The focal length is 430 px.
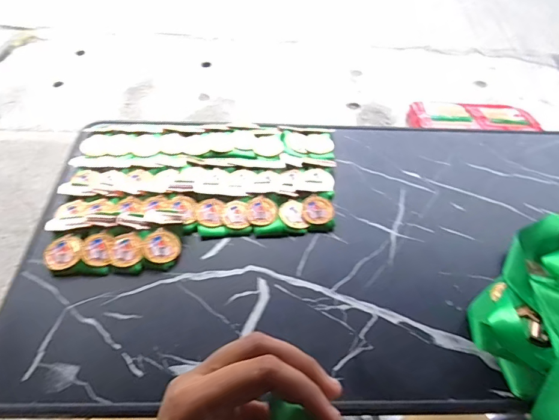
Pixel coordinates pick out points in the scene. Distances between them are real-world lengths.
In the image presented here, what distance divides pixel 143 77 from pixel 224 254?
68.17 inches

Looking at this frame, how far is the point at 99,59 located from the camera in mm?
2064

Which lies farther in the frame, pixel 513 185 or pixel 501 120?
pixel 501 120

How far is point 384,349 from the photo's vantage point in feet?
1.33

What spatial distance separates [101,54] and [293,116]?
100.1cm

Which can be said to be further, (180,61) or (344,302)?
(180,61)

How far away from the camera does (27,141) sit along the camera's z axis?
1.53m

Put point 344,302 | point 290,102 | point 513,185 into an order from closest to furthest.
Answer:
1. point 344,302
2. point 513,185
3. point 290,102

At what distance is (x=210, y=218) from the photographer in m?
0.49

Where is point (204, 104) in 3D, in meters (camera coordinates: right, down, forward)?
(-0.339, -0.473, 1.914)

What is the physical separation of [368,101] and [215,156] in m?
1.56

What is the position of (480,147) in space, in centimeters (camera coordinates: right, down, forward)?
(28.8, -8.9, 61.1)

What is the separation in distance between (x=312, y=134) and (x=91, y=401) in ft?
1.36

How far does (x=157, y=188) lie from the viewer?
1.687ft

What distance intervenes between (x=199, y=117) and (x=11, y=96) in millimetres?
828

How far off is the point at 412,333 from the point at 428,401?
6.3 centimetres

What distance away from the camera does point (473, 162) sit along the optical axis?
0.59m

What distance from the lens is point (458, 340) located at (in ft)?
1.37

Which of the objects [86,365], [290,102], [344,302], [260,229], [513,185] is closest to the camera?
[86,365]

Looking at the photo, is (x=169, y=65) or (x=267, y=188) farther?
(x=169, y=65)

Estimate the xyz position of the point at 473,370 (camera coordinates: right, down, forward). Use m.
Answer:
(0.181, 0.150, 0.398)

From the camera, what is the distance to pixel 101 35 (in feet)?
7.22

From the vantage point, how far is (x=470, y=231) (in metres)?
0.51
